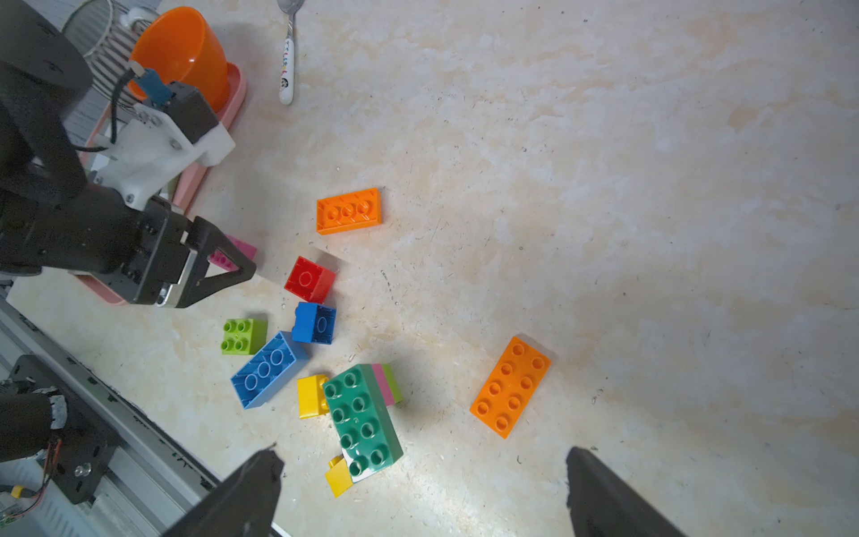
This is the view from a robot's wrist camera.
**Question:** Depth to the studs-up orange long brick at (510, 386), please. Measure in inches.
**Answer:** Approximately 9 in.

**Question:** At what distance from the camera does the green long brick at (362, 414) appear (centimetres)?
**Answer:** Approximately 20 cm.

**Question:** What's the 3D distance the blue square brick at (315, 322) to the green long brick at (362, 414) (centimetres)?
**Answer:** Approximately 9 cm.

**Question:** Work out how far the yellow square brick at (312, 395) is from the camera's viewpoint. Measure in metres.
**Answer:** Approximately 0.26 m.

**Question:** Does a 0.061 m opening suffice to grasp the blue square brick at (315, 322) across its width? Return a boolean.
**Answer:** True

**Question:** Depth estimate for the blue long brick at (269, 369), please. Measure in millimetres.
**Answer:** Approximately 266 mm.

